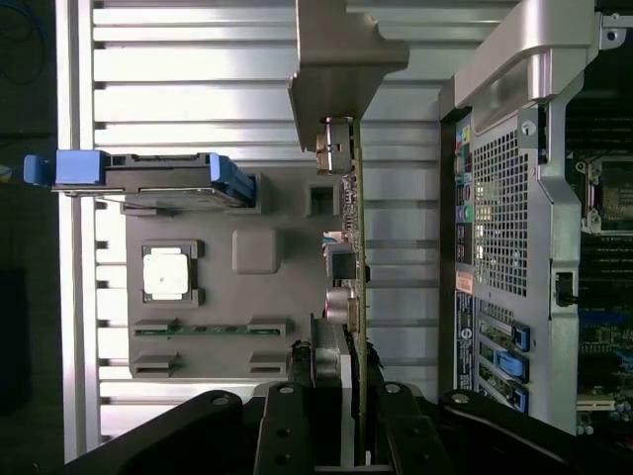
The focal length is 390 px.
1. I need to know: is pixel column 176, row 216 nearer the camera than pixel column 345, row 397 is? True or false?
false
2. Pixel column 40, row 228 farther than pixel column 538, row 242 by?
102.1 centimeters
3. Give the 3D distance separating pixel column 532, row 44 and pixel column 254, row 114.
24.9 centimeters
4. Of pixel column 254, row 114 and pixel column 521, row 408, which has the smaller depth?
pixel column 521, row 408
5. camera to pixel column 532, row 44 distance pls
22.1 centimeters
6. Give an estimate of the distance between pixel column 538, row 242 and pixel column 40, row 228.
145.2 centimeters
